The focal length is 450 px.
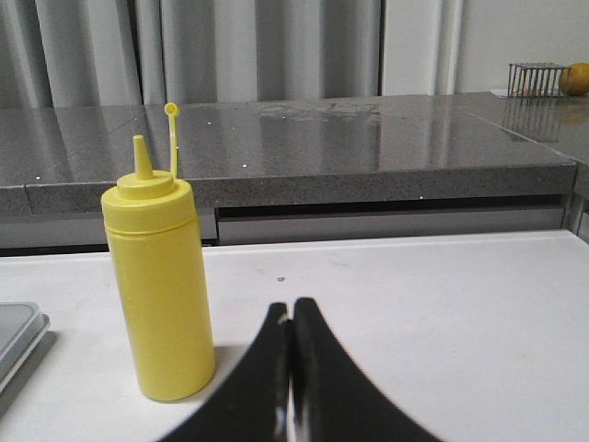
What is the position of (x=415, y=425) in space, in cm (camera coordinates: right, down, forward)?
(1.7, 3.0, 6.5)

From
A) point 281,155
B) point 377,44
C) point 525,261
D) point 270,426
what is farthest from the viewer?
point 377,44

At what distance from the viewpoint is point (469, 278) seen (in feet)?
1.66

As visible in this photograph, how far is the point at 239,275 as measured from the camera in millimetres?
533

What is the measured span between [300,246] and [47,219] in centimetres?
33.1

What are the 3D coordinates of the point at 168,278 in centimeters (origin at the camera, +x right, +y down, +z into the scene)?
(-8.6, 4.7, 31.7)

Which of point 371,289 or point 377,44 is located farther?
point 377,44

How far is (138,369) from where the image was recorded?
35.2 cm

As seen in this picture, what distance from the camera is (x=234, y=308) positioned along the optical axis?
473 mm

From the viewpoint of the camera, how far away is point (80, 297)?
1.639ft

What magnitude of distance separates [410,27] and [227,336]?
0.92m

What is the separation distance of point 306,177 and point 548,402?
1.110 feet

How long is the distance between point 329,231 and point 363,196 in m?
0.07

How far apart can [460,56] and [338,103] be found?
32.6cm

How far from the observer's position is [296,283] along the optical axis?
51.3 cm

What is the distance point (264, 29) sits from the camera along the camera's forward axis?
1103 millimetres

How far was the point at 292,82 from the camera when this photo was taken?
1.18 metres

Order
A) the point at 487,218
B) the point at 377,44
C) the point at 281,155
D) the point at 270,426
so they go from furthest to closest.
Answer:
the point at 377,44 → the point at 281,155 → the point at 487,218 → the point at 270,426

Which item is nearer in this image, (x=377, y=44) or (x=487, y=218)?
(x=487, y=218)

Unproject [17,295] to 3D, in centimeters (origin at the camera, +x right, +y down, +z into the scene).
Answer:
(-30.6, 9.4, 51.0)

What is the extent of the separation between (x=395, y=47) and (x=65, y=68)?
31.46 inches

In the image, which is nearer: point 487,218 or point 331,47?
point 487,218

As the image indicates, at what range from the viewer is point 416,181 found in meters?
0.57
